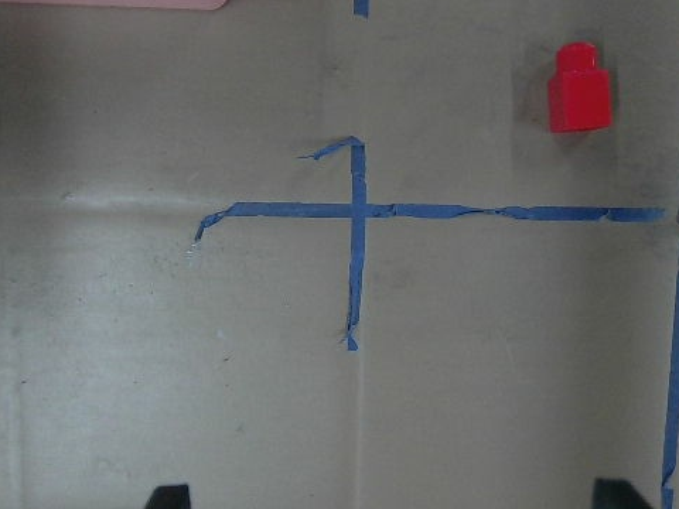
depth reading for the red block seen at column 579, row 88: 436 millimeters
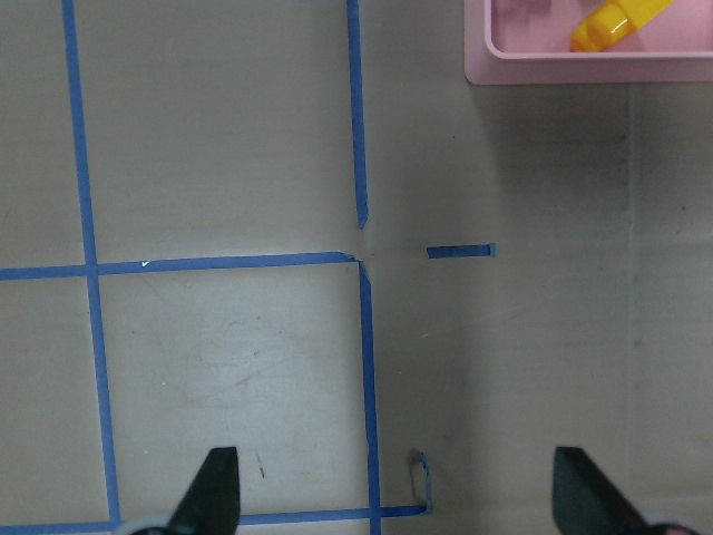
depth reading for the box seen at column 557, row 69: 398 millimeters
